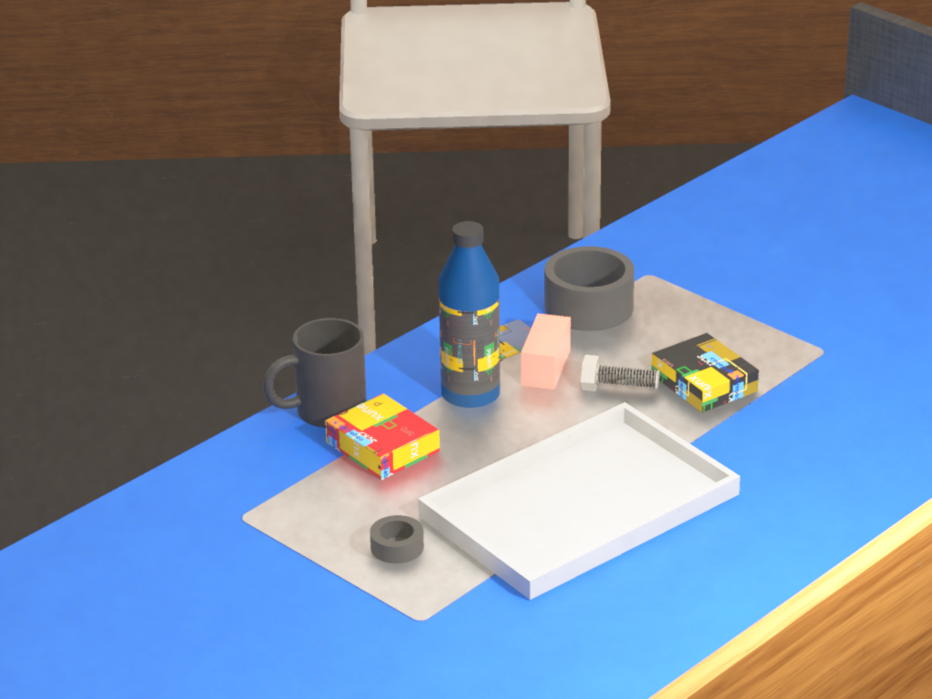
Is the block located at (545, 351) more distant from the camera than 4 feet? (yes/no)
yes
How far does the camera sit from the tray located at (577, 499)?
roughly 8.1 feet
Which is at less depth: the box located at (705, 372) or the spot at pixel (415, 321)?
the box located at (705, 372)
